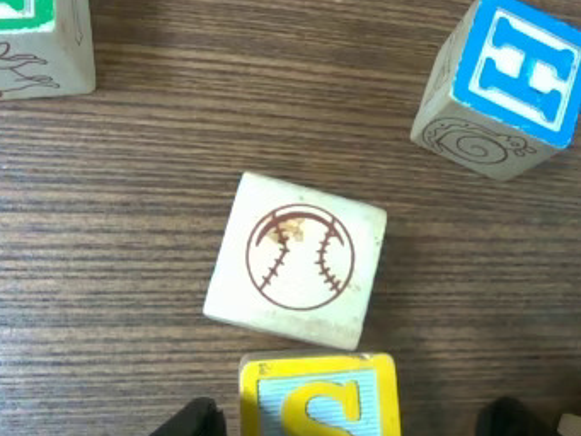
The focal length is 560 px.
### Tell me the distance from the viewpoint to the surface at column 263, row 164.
14.2 cm.

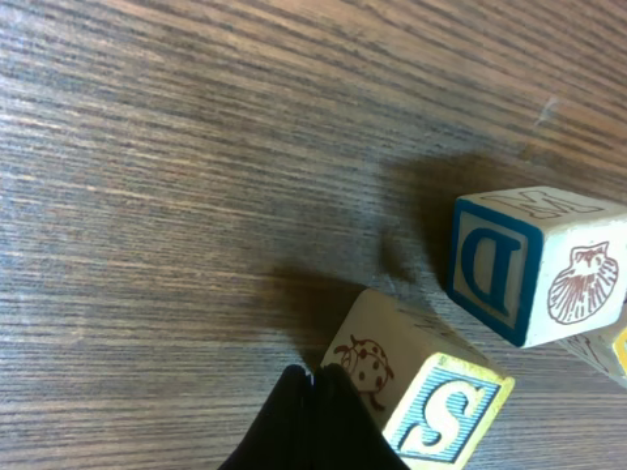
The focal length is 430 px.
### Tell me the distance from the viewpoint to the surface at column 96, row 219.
8.4 cm.

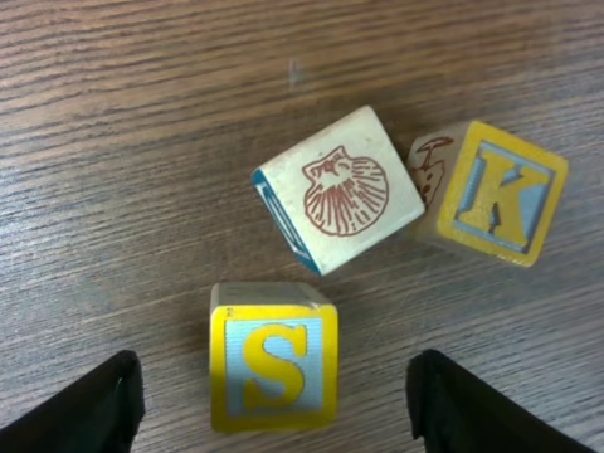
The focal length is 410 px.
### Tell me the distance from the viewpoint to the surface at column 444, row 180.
10.3 cm.

